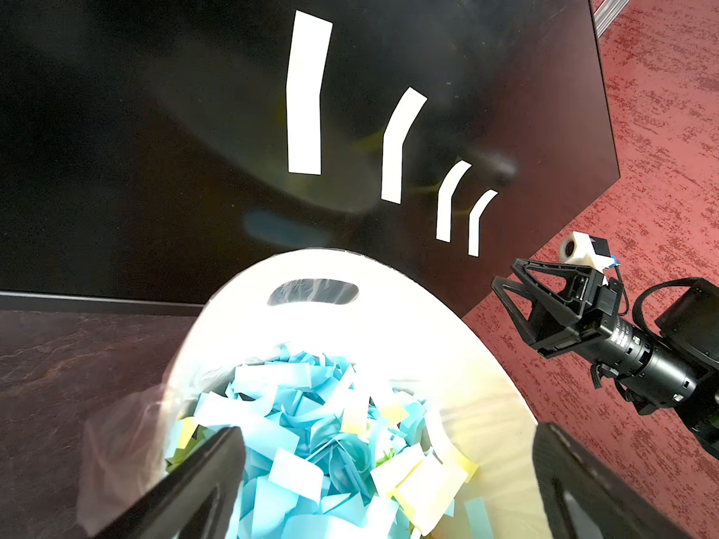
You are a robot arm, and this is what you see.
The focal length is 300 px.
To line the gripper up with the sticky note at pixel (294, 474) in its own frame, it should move 2.3 inches to the left and 3.9 inches down.
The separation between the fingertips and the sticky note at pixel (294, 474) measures 4.9 inches.
